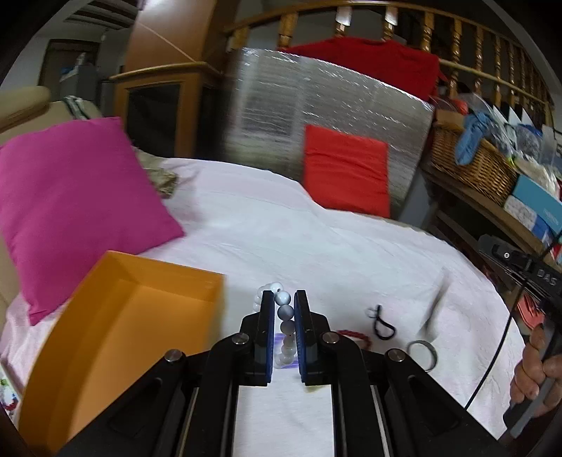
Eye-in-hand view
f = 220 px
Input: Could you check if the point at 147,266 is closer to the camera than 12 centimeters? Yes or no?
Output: no
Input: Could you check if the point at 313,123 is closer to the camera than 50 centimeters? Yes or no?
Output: no
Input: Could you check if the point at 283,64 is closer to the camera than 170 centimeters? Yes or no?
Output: yes
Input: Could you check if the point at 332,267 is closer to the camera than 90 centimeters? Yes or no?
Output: yes
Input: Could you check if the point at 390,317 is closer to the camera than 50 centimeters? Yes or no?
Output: yes
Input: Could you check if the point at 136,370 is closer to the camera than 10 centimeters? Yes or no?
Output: no
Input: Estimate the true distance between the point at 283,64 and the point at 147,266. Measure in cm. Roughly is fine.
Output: roughly 94 centimeters
